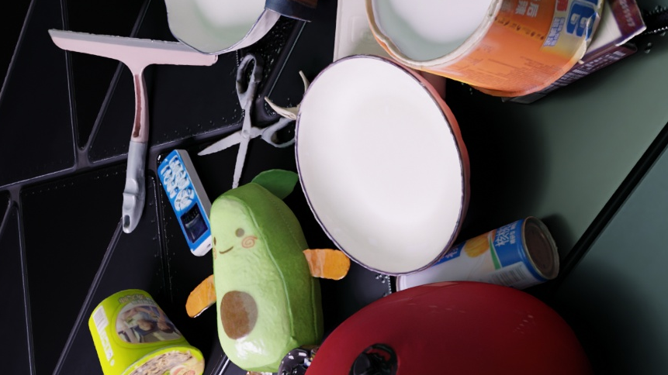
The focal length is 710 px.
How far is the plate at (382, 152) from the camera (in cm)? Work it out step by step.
Edge pixels: (382, 57), (382, 274)
Actual size parallel to the image plane: about 18.7 cm
Size in pixels = 274 - 57 = 217 px
Distance = focal length * actual size / size in pixels = 710 * 18.7 / 217 = 61.2 cm
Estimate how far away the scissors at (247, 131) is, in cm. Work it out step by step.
Edge pixels: (251, 53), (232, 187)
Actual size parallel to the image plane: about 15.1 cm
Size in pixels = sqrt((251 - 232)^2 + (187 - 53)^2) = 135 px
Distance = focal length * actual size / size in pixels = 710 * 15.1 / 135 = 79.4 cm
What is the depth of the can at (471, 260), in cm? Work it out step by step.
Edge pixels: (396, 290), (553, 237)
Actual size parallel to the image plane: about 13.9 cm
Size in pixels = sqrt((553 - 396)^2 + (290 - 237)^2) = 166 px
Distance = focal length * actual size / size in pixels = 710 * 13.9 / 166 = 59.5 cm
